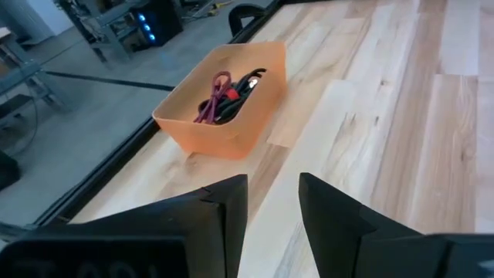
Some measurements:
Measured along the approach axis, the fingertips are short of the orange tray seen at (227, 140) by 179 millimeters.
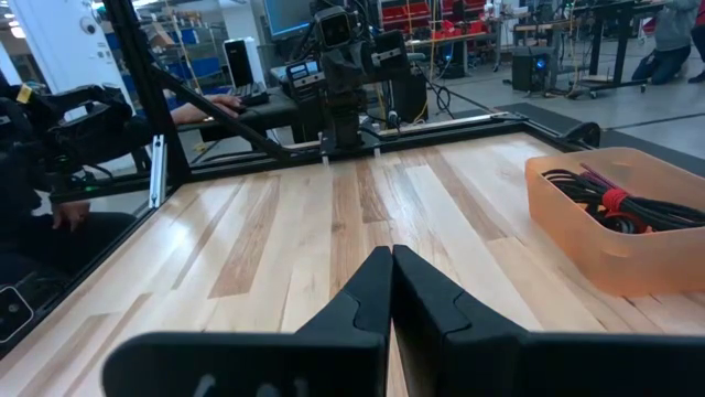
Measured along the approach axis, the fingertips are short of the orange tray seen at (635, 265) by 149 millimeters.
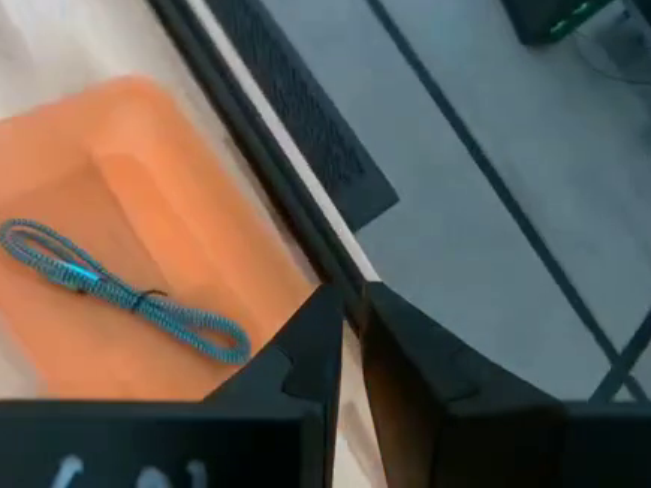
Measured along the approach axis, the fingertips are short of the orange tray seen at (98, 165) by 186 millimeters.
